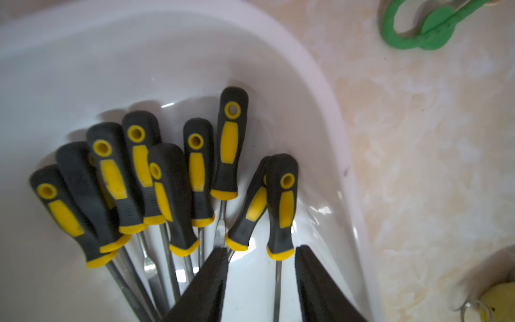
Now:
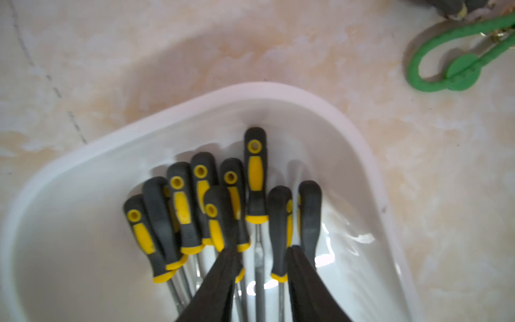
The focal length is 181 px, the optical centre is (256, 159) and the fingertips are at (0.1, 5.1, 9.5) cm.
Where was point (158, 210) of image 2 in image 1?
[81, 183]
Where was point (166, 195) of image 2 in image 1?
[92, 165]
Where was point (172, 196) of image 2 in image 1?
[99, 166]
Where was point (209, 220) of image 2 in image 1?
[154, 183]
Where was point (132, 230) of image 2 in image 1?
[48, 209]
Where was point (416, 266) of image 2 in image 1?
[374, 230]
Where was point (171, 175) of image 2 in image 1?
[93, 138]
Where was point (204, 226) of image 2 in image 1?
[146, 201]
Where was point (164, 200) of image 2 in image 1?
[90, 171]
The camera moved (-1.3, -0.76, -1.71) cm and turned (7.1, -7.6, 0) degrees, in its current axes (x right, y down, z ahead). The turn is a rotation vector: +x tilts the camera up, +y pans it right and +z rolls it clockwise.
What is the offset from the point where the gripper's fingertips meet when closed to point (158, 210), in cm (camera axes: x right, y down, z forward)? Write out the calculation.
In image 1: (81, 183)
Lens distortion: small
Without the rotation = (81, 183) rotated by (-7.1, 7.6, 0) degrees = (119, 202)
Disparity in x = 119 - 158 = -39 px
Pixels from centre = 119 - 256 = -137 px
Depth = (focal length * move right - pixels from centre * move ahead) / disparity = (181 * (-1.3) - (-137) * (-1.71)) / (-39) = (-235.3 - 234.27) / (-39) = -469.57 / (-39) = 12.0 cm
Right of the camera ~ -6.6 cm
Down from the camera ~ 3.2 cm
Offset = (right, down, depth) - fingertips = (-6.6, 3.2, 12.0) - (0.1, 5.1, 9.5) = (-6.7, -1.9, 2.5) cm
Between the fingers? no
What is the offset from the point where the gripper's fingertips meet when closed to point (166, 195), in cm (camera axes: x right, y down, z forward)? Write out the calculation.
In image 1: (92, 165)
Lens distortion: small
Without the rotation = (92, 165) rotated by (-7.1, 7.6, 0) degrees = (130, 186)
Disparity in x = 130 - 166 = -36 px
Pixels from centre = 130 - 256 = -126 px
Depth = (focal length * move right - pixels from centre * move ahead) / disparity = (181 * (-1.3) - (-126) * (-1.71)) / (-36) = (-235.3 - 215.46) / (-36) = -450.76 / (-36) = 12.5 cm
Right of the camera ~ -6.2 cm
Down from the camera ~ 2.3 cm
Offset = (right, down, depth) - fingertips = (-6.2, 2.3, 12.5) - (0.1, 5.1, 9.5) = (-6.3, -2.8, 3.0) cm
Between the fingers? no
